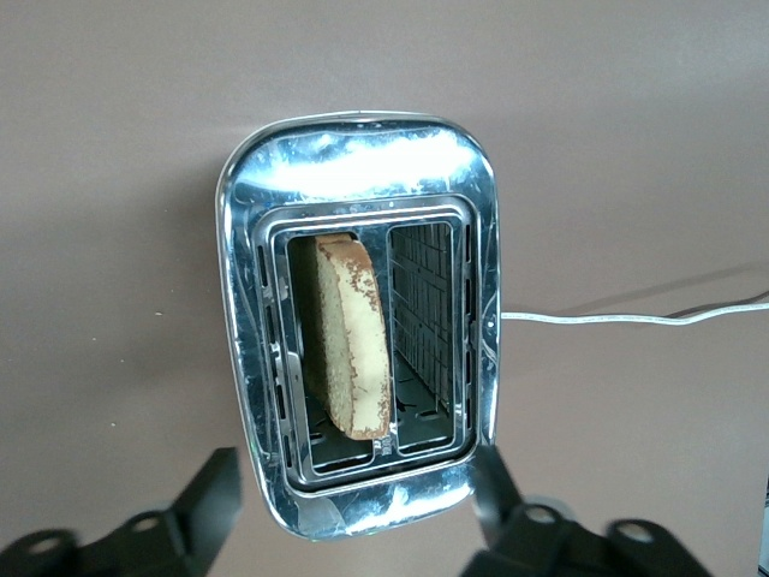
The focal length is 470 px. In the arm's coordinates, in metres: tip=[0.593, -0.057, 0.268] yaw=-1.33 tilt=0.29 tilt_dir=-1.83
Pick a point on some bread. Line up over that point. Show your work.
Bread: pixel (345, 363)
Spot straight below the gripper: (323, 362)
Error right in the image ≈ 0.009 m
Error up in the image ≈ 0.006 m
Image right, in the arm's axes = (cos(yaw), sin(yaw)) = (cos(-1.33), sin(-1.33)) = (0.238, -0.971)
Image up, in the arm's axes = (-sin(yaw), cos(yaw)) = (0.971, 0.238)
Move = error right * image right + error up * image up = 0.009 * (0.238, -0.971) + 0.006 * (0.971, 0.238) = (0.008, -0.007) m
Goal = tip + move = (0.593, -0.057) + (0.008, -0.007) = (0.601, -0.064) m
Distance to move = sqrt(0.008^2 + (-0.007)^2) = 0.011 m
Lined up to begin with (within 0.02 m)? 0.011 < 0.02, so yes
